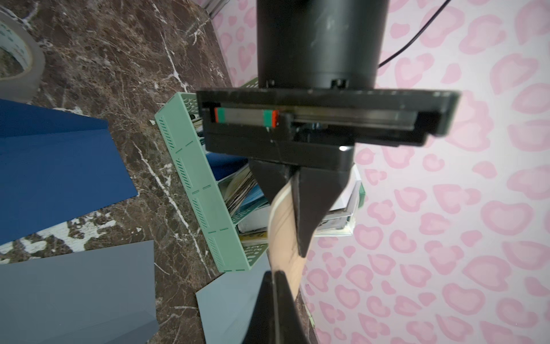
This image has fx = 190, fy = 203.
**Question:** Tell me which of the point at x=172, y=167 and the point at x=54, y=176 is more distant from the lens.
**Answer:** the point at x=172, y=167

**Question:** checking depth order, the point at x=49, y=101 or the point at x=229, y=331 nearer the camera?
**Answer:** the point at x=49, y=101

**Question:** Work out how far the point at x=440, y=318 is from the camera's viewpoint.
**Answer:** about 480mm

